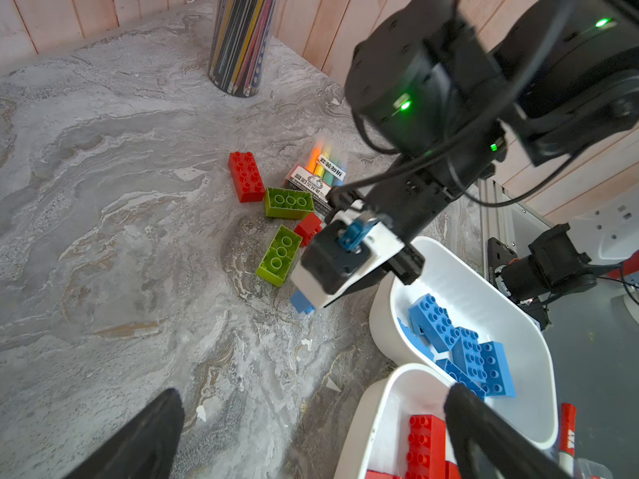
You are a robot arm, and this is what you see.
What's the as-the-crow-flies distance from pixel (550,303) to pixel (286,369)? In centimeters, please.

56.4 centimeters.

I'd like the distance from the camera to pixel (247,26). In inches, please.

14.8 inches.

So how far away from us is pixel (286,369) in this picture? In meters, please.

0.277 meters.

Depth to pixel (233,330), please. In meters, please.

0.273 meters.

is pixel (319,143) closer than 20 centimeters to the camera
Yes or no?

No.

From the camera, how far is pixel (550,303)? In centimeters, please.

54.5 centimeters.

